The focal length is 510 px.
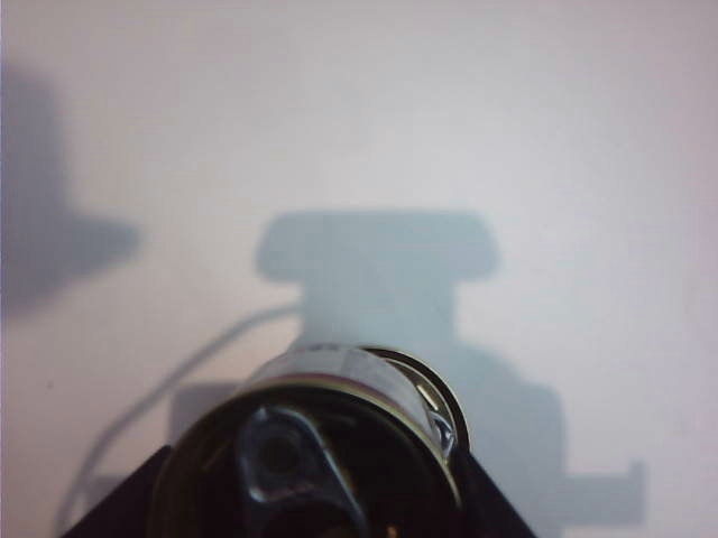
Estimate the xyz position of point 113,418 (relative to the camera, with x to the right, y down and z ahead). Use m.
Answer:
(-0.085, 0.051, 0.174)

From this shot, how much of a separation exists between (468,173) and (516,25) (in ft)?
0.202

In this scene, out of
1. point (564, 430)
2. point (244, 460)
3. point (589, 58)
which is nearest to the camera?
point (244, 460)

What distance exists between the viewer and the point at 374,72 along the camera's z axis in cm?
19.2

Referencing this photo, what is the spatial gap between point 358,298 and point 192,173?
7.6 centimetres

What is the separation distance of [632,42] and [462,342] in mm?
131

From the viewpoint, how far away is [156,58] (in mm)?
194

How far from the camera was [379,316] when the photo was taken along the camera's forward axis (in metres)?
0.178

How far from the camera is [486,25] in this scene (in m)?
0.195

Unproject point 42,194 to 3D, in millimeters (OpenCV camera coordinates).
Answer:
(-117, -27, 186)

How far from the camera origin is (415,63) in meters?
0.193

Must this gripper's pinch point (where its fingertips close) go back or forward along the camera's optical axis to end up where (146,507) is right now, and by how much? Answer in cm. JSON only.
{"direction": "back", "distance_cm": 1.8}

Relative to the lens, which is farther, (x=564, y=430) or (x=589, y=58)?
(x=589, y=58)

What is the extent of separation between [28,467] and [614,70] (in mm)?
251

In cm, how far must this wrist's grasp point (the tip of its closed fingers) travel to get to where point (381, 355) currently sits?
7.9

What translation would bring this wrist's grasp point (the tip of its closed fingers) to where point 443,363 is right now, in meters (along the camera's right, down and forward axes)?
(0.036, -0.004, 0.080)

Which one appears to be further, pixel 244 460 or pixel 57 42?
pixel 57 42

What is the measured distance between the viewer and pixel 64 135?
0.190 meters

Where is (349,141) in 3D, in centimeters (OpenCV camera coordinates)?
(-0.6, -4.6, 18.8)

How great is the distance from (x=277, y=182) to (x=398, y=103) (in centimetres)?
5.4

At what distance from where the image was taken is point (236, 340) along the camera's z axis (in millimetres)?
178

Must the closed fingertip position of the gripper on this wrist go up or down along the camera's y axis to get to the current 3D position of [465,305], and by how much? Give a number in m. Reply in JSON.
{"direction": "up", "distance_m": 0.024}

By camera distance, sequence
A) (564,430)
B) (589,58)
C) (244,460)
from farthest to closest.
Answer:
(589,58), (564,430), (244,460)

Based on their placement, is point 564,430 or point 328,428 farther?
point 564,430

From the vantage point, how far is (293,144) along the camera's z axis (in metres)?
0.188

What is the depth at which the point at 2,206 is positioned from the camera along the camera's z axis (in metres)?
0.185

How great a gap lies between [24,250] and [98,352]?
0.152 feet
